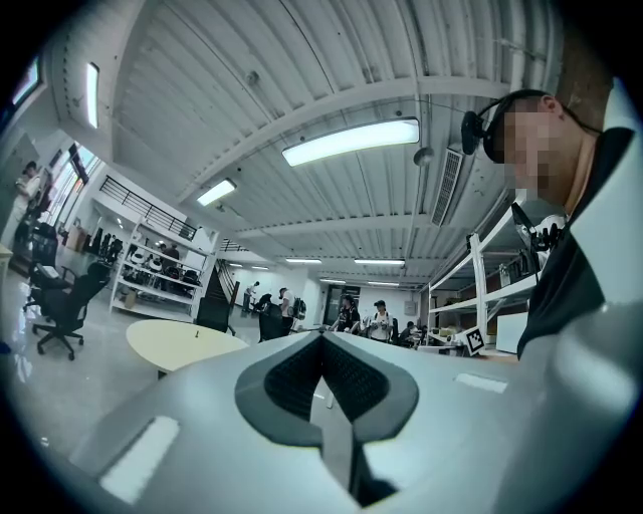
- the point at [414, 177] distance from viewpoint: 62.7 inches
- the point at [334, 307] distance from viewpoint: 211.9 inches
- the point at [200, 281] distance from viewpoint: 132.7 inches
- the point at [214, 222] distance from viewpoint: 149.6 inches
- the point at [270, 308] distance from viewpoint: 75.9 inches
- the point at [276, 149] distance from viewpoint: 63.3 inches
